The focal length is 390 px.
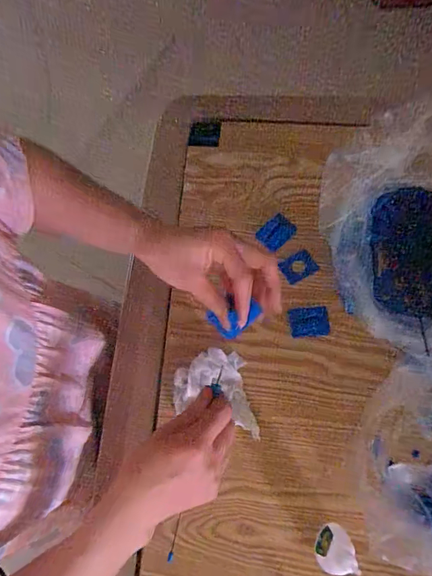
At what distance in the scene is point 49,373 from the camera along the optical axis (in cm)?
37.1

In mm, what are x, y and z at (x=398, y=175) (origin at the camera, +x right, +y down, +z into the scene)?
(168, -101, 383)

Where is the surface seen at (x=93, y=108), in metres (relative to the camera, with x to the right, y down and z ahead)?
(-0.108, -0.155, 0.362)

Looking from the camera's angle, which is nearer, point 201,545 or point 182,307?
point 201,545

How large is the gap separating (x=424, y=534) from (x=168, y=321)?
0.344 metres

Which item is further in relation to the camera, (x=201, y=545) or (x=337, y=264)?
(x=337, y=264)

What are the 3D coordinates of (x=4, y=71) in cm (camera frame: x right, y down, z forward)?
(-17.3, -17.4, 33.8)

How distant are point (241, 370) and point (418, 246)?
0.734 feet

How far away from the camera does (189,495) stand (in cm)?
31.0

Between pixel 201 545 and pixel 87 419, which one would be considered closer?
pixel 201 545

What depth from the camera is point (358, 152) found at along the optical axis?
1.232 ft

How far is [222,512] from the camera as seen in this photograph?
1.285 feet

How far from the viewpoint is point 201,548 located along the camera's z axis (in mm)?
382

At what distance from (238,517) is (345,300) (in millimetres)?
265

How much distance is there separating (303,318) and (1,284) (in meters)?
0.316

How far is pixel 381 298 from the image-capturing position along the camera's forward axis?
17.44 inches

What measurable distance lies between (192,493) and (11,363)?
0.611 feet

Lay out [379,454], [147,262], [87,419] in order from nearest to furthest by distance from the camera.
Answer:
[147,262] < [379,454] < [87,419]

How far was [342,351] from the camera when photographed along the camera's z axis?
1.478 feet

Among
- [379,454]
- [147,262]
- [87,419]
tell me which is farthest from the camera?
[87,419]

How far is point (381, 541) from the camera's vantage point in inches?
14.89

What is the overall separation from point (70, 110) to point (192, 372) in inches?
10.81

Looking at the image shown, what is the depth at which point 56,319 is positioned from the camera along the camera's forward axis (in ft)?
1.250
